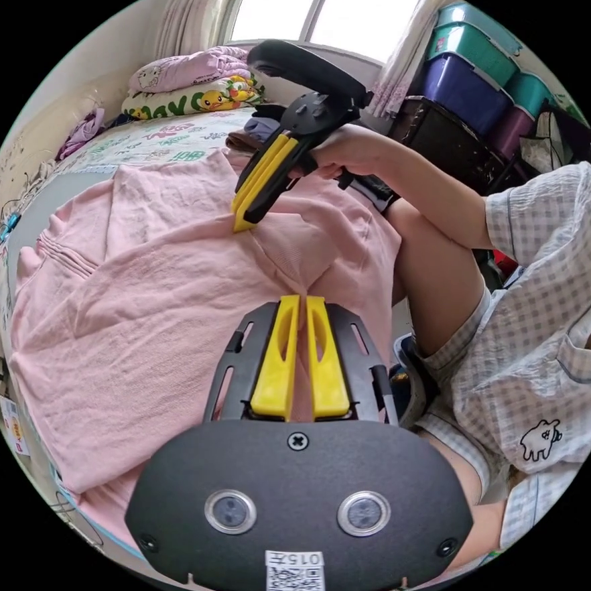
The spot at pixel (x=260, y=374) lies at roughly 74 mm from the camera.
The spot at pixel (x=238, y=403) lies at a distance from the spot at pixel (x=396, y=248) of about 365 mm.
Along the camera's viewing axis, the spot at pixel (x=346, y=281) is 238 mm out.
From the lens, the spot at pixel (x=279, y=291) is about 207 mm away.
